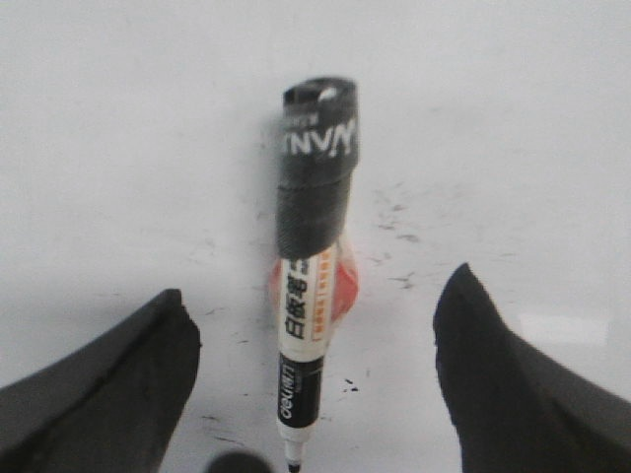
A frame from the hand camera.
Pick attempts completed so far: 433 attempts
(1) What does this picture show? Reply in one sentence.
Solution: A black and white whiteboard marker with its tip exposed is seen between two dark gripper fingers, over a pale, smudged surface with a red patch on it.
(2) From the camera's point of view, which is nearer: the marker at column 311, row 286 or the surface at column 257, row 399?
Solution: marker at column 311, row 286
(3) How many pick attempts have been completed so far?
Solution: So far, 433 attempts have been completed.
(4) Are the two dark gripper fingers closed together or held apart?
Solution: Held apart
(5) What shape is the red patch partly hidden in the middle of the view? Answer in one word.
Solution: Round
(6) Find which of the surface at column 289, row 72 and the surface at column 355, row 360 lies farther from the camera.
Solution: surface at column 355, row 360
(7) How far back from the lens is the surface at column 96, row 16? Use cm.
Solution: 13.6
